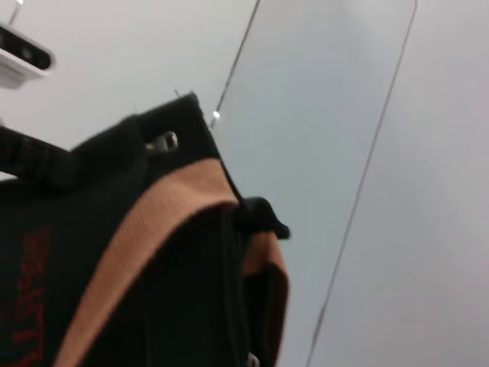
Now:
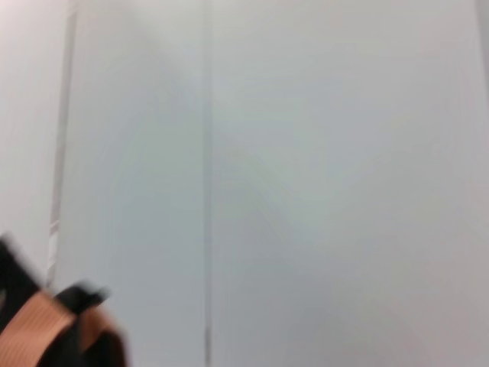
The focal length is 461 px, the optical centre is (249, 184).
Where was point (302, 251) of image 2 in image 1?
[446, 275]
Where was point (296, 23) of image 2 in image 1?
out of view
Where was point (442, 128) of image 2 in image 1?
out of view
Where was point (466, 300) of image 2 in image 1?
out of view
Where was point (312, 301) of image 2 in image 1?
[439, 331]
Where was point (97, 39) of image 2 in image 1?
out of view
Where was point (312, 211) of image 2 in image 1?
[473, 237]
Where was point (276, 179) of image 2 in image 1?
[442, 190]
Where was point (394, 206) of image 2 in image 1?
out of view
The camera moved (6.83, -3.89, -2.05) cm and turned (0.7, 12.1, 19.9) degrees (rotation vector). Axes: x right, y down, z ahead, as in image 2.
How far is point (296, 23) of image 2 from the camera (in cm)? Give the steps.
Match in image 1: out of view, so can't triangulate
Estimated depth ≈ 66.9 cm
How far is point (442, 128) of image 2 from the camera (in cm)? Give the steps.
Match in image 1: out of view, so can't triangulate
Estimated depth ≈ 56.9 cm
